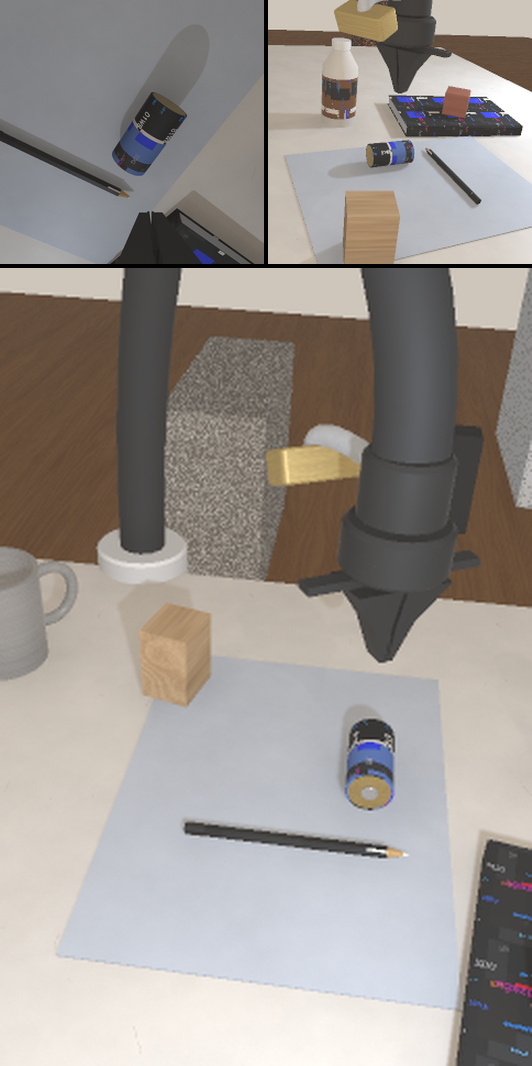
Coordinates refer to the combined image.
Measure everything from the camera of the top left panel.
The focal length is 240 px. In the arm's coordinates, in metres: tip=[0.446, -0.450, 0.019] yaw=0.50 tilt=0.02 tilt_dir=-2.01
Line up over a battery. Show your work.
Battery: pixel (148, 134)
Spot straight below the gripper: (141, 143)
Error right in the picture ~ 0.005 m
Error up in the picture ~ 0.009 m
Picture right, in the arm's axes = (cos(yaw), sin(yaw)) = (cos(0.50), sin(0.50)) = (0.878, 0.479)
Picture up, in the arm's axes = (-sin(yaw), cos(yaw)) = (-0.479, 0.878)
Move = error right * picture right + error up * picture up = 0.005 * (0.878, 0.479) + 0.009 * (-0.479, 0.878) = (0.000, 0.010) m
Goal = tip + move = (0.446, -0.450) + (0.000, 0.010) = (0.446, -0.440) m
Distance to move = sqrt(0.000**2 + 0.010**2) = 0.010 m
Already lined up (within 0.02 m)? 0.010 < 0.02, so yes
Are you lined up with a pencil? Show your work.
Pencil: pixel (53, 161)
Spot straight below the gripper: (141, 143)
Error right in the picture ~ -0.078 m
Error up in the picture ~ -0.029 m
Picture right, in the arm's axes = (cos(yaw), sin(yaw)) = (cos(0.50), sin(0.50)) = (0.878, 0.479)
Picture up, in the arm's axes = (-sin(yaw), cos(yaw)) = (-0.479, 0.878)
Move = error right * picture right + error up * picture up = -0.078 * (0.878, 0.479) + (-0.029) * (-0.479, 0.878) = (-0.055, -0.063) m
Goal = tip + move = (0.446, -0.450) + (-0.055, -0.063) = (0.391, -0.513) m
Distance to move = sqrt((-0.055)**2 + (-0.063)**2) = 0.084 m
Lined up (within 0.02 m)? 0.084 >= 0.02, so no
